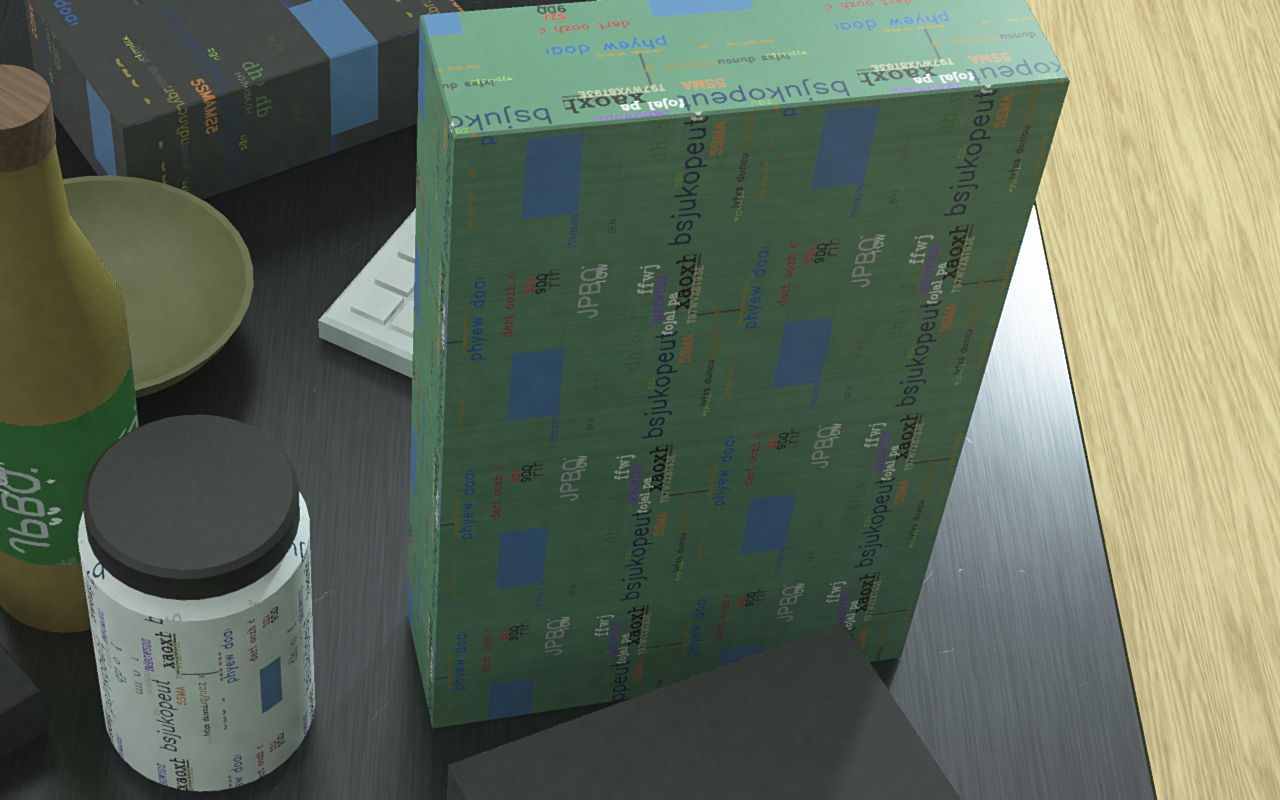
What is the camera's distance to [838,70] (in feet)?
2.128

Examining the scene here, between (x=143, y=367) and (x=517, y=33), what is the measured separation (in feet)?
1.102

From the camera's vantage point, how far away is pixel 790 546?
0.793 metres

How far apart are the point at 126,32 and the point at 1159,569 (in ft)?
4.105

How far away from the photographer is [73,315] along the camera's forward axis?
2.412 feet

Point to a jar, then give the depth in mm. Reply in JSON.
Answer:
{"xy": [199, 600], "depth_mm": 720}

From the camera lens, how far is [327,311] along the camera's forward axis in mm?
942

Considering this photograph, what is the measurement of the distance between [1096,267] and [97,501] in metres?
1.650

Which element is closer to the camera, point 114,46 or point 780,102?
point 780,102

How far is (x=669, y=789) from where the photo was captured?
70.1 cm

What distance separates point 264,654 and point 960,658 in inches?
10.73

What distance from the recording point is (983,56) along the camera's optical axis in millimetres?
659

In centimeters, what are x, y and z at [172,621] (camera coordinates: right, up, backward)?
(-14.7, -7.0, -72.0)

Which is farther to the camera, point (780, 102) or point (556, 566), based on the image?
point (556, 566)

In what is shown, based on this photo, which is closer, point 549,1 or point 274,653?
point 274,653

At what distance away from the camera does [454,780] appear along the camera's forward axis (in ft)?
2.295

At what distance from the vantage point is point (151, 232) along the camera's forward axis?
3.156 feet

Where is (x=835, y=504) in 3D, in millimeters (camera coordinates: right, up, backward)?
(67, -36, -781)
